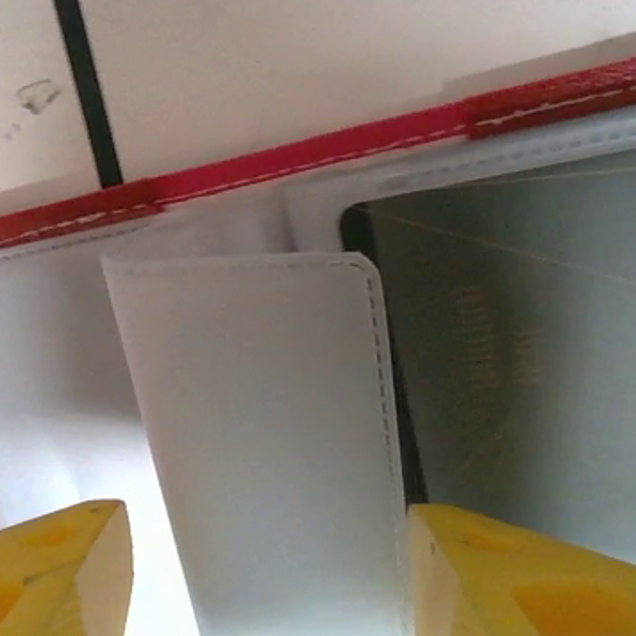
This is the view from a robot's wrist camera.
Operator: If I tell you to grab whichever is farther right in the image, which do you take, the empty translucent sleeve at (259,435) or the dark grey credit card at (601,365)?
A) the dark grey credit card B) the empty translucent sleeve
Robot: A)
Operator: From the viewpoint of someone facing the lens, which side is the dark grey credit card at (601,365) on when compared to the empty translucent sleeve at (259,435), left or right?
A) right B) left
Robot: B)
